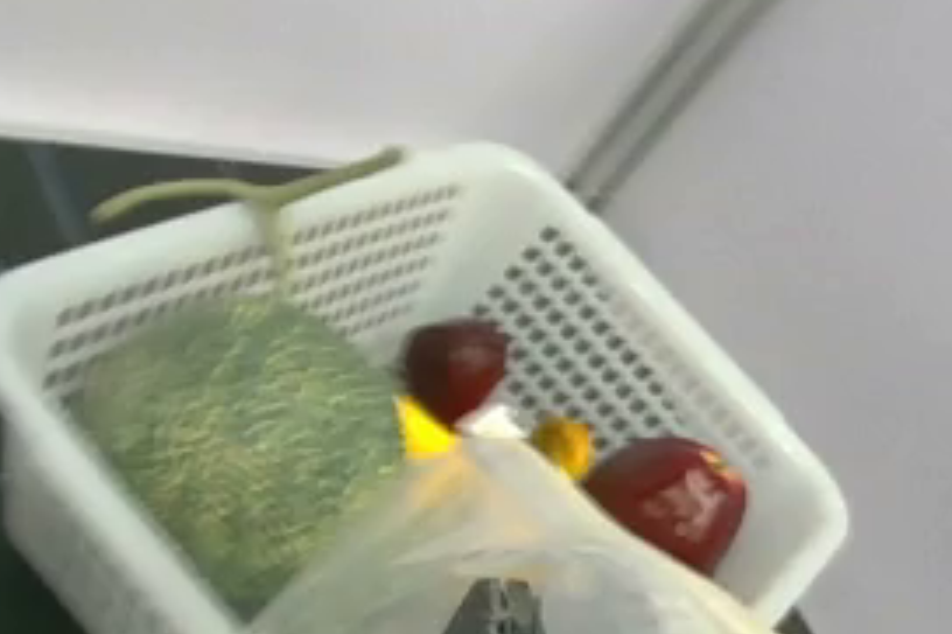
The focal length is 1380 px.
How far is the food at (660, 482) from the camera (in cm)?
64.3
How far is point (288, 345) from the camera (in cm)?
46.5
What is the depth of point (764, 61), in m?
0.83
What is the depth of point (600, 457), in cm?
69.9
